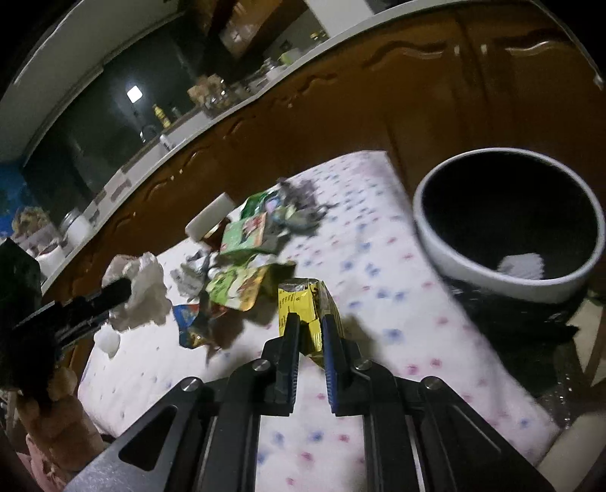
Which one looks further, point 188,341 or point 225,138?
point 225,138

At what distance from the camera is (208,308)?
0.799 feet

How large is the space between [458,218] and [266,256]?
24.2 cm

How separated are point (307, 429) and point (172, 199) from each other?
1.546 metres

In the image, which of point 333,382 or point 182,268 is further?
point 182,268

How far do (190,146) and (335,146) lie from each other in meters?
0.907

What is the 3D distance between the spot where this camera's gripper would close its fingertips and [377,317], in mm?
64

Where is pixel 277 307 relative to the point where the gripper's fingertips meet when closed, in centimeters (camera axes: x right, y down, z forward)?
(-3.2, 1.1, 10.0)

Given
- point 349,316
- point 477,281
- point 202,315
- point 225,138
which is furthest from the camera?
point 225,138

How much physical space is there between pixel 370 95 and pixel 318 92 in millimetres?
296

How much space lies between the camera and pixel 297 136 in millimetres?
1263

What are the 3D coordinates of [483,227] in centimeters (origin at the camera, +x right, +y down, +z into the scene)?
(23.1, -4.4, 24.2)

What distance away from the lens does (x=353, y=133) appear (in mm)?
863

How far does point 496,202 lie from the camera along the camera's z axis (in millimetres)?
221

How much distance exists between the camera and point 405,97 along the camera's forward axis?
0.521m

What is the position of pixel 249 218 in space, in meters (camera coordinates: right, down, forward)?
(-0.078, -0.056, 0.305)

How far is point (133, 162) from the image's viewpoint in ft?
4.689

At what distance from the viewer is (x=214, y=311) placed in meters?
0.246

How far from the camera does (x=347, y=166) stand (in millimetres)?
383

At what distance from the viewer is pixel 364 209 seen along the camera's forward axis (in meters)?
0.265

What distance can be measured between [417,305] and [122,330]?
0.746 feet

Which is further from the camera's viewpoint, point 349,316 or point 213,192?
point 213,192

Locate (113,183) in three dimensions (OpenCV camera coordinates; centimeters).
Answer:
(-165.4, -65.5, 139.1)

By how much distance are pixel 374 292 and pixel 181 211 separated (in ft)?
4.951

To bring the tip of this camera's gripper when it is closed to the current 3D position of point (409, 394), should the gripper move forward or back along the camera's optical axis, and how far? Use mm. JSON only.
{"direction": "back", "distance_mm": 63}

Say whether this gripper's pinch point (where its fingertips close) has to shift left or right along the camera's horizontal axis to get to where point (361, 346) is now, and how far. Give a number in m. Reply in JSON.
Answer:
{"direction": "right", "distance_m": 0.038}

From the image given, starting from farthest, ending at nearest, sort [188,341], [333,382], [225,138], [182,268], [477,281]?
[225,138] > [182,268] > [188,341] > [477,281] > [333,382]
